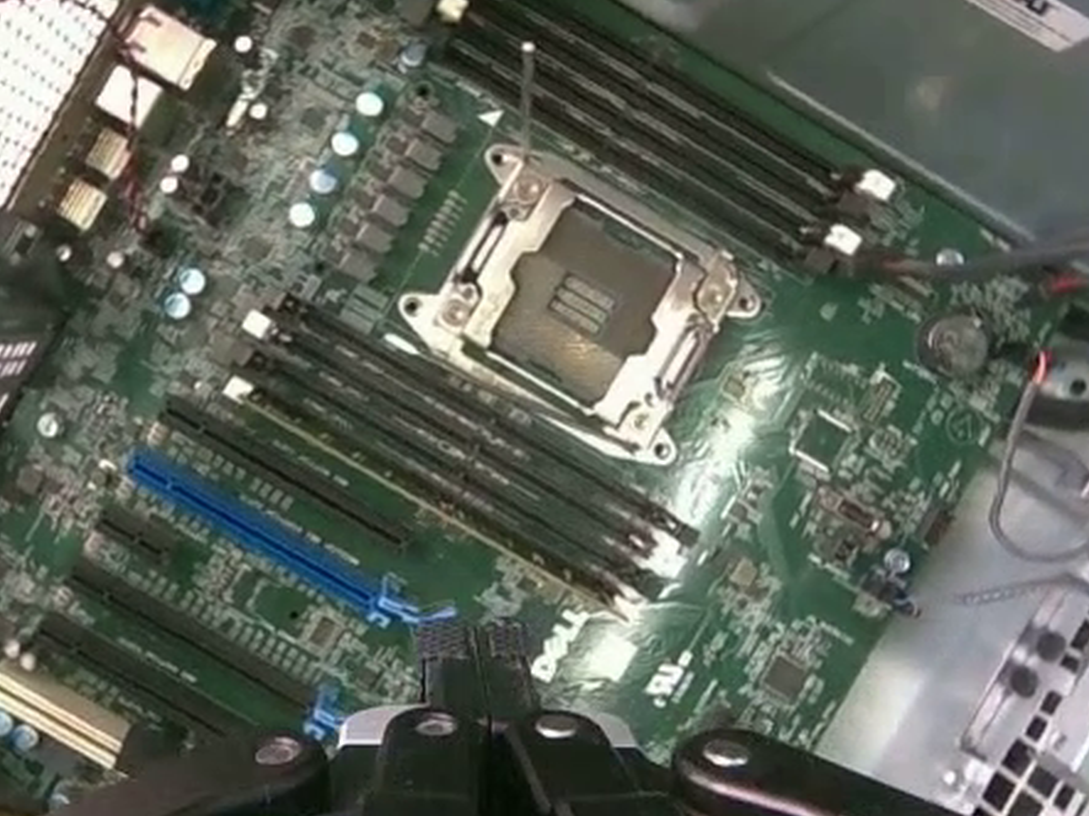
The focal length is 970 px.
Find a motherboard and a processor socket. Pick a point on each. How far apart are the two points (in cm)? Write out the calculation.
Motherboard: at (480, 313), depth ≈ 31.2 cm
Processor socket: at (578, 306), depth ≈ 31.6 cm
Difference across the image ≈ 3.2 cm
Depth difference = 31.6 - 31.2 = 0.4 cm
Total distance = √(difference across the image² + depth difference²) = √(3.2² + 0.4²) = 3.2 cm
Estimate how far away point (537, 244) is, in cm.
31.2
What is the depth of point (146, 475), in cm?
30.6
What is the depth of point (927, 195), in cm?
32.1
